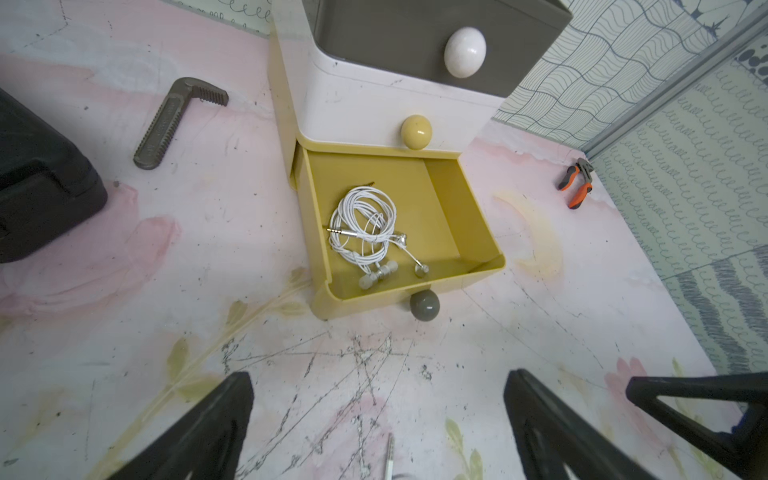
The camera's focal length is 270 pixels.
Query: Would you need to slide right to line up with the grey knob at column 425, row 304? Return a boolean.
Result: true
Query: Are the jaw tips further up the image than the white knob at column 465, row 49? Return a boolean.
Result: false
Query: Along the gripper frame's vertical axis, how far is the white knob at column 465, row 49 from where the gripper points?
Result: 110 millimetres up
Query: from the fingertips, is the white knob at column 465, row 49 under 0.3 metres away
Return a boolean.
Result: true
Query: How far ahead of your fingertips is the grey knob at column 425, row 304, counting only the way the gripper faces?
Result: about 132 millimetres
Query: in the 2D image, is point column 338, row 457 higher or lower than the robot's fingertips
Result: lower
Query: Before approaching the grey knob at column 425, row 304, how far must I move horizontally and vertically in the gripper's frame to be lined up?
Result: 43 millimetres right, then 79 millimetres down
